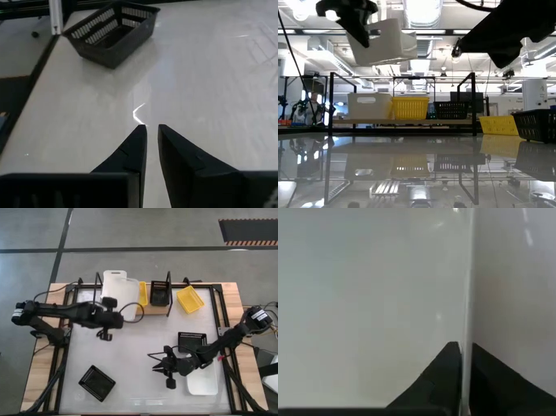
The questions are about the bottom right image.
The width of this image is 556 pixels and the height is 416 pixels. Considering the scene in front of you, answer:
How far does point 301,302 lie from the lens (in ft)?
0.78

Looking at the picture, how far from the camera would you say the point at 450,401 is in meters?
0.06

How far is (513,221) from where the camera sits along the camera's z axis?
9.65 inches

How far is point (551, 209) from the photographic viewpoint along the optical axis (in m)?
0.24

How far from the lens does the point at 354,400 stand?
229 mm

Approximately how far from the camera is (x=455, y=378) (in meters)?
0.07

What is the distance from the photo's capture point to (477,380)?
0.260 feet

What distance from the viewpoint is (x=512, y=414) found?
54 millimetres

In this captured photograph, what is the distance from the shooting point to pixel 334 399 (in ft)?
0.76
